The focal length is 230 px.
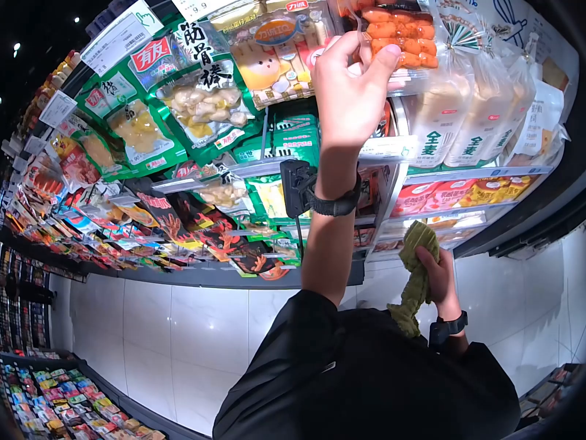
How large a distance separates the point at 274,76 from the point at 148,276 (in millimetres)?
2131

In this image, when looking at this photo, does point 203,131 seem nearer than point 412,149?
No

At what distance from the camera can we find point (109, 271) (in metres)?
1.824

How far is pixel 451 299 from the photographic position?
324 mm

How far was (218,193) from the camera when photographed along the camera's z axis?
53.4cm

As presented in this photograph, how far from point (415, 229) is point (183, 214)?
582 mm

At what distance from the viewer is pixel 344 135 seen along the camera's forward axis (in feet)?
0.604

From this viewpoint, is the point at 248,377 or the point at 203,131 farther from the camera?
the point at 203,131

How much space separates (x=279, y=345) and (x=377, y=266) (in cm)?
152.0

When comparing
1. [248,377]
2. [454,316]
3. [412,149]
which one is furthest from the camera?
[454,316]

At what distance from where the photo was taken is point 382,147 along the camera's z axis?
0.915ft

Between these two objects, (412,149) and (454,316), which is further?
(454,316)

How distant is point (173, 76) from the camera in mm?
245

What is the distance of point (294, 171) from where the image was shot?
0.261 meters

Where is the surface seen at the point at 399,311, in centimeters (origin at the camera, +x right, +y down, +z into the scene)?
(19.5, 16.7, 35.3)

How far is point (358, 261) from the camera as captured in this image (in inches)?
54.84

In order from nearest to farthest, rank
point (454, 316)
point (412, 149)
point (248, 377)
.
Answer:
point (248, 377) → point (412, 149) → point (454, 316)

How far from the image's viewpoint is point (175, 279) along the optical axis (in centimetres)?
174.4

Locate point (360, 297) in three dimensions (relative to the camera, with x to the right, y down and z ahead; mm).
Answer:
(503, 576, 1562)

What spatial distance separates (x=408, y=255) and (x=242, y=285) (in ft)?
4.610

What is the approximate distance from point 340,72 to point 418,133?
29.0cm

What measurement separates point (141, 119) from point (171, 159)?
0.099 m

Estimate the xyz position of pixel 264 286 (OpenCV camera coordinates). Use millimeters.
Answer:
(-198, 465, 1530)
